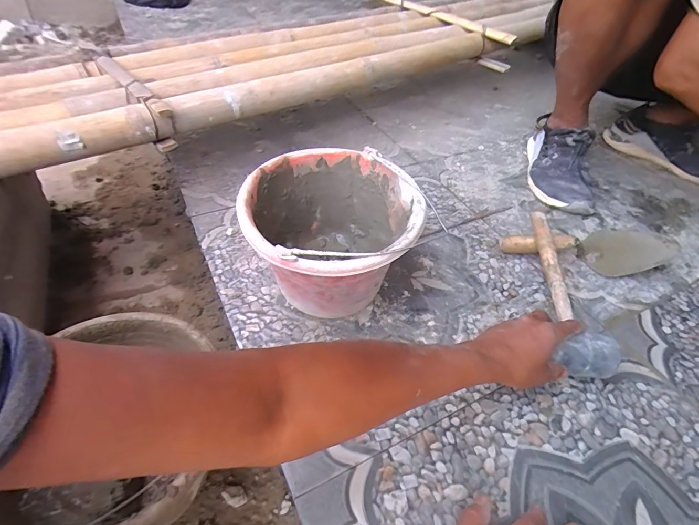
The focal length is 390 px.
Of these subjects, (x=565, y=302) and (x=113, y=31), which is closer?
(x=565, y=302)

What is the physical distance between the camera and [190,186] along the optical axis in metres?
0.747

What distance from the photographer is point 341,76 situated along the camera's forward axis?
749mm

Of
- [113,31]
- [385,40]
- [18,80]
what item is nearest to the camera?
[18,80]

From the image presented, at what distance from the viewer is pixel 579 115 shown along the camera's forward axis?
73.9 centimetres

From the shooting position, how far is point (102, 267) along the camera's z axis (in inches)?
32.58

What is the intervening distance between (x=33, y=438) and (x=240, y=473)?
461mm

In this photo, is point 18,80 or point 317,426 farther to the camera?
point 18,80

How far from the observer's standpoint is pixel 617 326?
22.99 inches

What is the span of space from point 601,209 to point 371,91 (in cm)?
63.2

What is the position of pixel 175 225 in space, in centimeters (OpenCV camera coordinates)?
(-41.6, -8.9, 93.2)

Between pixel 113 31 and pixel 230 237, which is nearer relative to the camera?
pixel 230 237

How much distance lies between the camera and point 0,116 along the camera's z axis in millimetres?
552

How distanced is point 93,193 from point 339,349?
965 millimetres

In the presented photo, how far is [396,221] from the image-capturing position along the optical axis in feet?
1.869

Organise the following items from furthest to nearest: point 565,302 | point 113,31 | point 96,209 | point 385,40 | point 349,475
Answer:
point 113,31, point 96,209, point 385,40, point 565,302, point 349,475

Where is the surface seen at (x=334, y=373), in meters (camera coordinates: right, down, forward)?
(-0.012, 0.087, 0.306)

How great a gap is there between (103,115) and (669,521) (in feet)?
2.815

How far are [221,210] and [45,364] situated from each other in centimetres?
53.9

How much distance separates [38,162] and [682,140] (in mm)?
1185

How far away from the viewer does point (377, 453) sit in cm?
43.9

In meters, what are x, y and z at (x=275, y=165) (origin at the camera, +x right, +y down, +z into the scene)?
(-0.104, -0.137, 0.550)

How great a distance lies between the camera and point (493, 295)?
614mm
